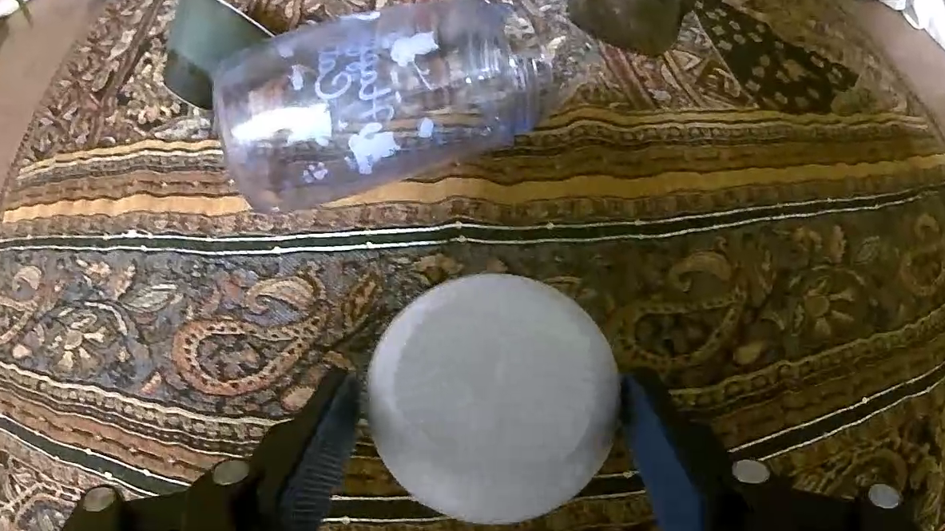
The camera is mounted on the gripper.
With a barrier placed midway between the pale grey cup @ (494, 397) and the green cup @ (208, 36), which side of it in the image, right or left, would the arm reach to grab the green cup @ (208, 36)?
Left.
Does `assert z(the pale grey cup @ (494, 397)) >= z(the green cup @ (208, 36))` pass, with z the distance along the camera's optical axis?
No.
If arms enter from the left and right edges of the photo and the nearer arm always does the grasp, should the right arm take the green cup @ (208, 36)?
No.
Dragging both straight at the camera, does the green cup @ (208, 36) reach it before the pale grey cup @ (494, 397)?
No.
